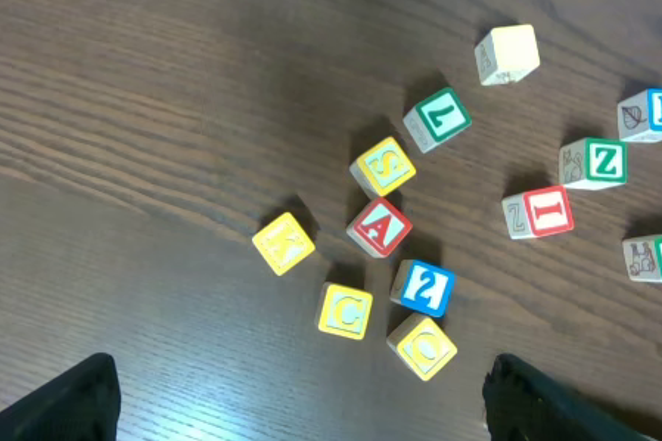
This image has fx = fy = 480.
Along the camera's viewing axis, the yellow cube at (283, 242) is 30.5 cm out.
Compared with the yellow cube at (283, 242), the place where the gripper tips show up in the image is lower.
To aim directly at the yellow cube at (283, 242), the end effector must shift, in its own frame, down.
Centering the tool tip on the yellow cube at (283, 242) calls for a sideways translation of 0.9 cm left.
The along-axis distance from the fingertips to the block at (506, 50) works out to 27.1 cm.
